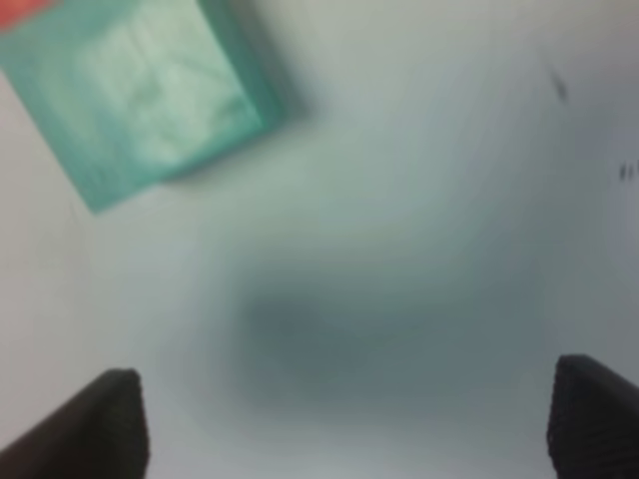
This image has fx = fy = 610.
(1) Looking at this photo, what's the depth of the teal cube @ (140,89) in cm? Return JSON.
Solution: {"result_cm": 13.0}
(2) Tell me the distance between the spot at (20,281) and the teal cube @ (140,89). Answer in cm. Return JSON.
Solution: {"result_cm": 5.7}
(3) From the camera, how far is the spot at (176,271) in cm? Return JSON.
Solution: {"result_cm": 14.3}
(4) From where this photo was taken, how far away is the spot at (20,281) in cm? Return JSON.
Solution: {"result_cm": 14.8}
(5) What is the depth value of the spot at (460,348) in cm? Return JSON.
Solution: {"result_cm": 15.0}
